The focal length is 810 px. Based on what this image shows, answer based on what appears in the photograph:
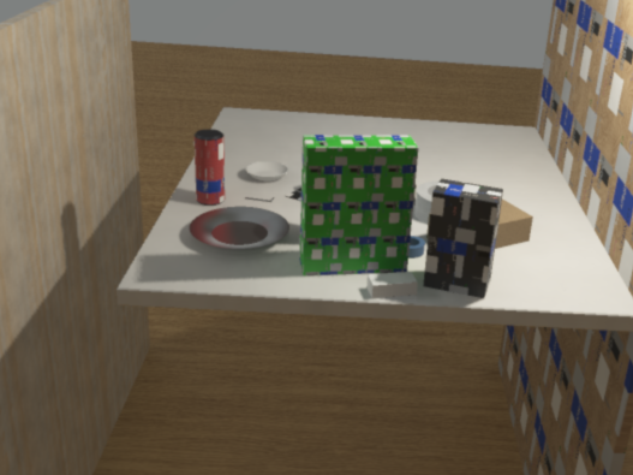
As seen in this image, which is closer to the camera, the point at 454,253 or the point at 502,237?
the point at 454,253

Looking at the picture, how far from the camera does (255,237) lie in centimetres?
139.5

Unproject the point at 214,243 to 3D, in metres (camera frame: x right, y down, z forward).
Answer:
(-0.167, 0.010, 1.349)

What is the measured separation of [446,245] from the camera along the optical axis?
1221 millimetres

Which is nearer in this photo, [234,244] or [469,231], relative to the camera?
[469,231]

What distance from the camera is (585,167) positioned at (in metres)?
1.553

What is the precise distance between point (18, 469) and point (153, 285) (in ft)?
1.681

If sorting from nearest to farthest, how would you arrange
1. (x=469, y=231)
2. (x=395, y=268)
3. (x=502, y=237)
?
(x=469, y=231) → (x=395, y=268) → (x=502, y=237)

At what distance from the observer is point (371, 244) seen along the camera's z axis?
127.5 centimetres

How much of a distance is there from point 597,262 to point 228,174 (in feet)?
2.450

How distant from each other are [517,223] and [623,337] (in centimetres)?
26.5

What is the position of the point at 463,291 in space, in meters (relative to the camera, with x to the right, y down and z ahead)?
(0.228, 0.084, 1.242)

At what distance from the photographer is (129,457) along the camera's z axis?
199.1cm

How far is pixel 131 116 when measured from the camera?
206.7 centimetres

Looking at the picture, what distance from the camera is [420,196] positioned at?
4.823ft

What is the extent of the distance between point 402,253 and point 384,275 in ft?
0.214

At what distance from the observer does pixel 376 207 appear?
4.090 feet
